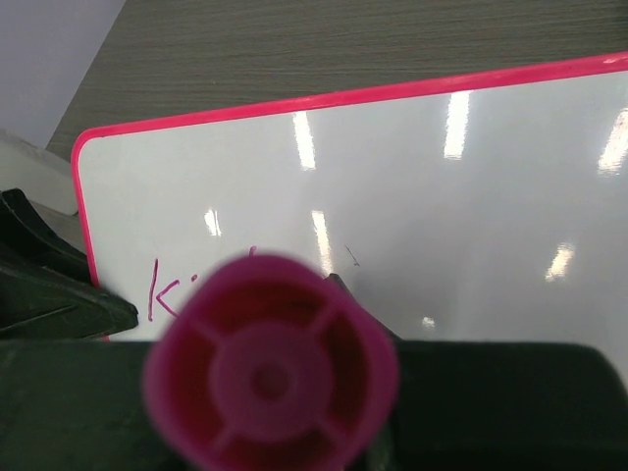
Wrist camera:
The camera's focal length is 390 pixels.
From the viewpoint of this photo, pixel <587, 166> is 13 cm away.
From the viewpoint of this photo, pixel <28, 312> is 23 cm away.
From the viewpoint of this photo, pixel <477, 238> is 14 cm away.
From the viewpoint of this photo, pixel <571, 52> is 31 cm away.
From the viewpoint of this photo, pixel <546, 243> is 14 cm away.
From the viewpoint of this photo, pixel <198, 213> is 20 cm away.
